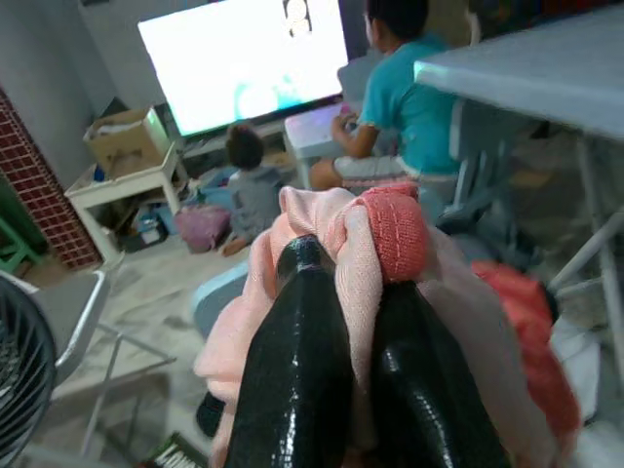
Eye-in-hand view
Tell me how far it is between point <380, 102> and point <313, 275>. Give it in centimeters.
Looks like 104.9 cm.
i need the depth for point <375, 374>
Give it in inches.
Roughly 2.3 in.
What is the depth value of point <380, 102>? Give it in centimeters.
104.2 cm or so.
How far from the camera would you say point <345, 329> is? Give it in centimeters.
Maybe 6.2 cm.
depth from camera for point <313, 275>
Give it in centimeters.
7.1 cm, roughly.
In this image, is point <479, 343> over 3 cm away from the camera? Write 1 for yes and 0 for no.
1
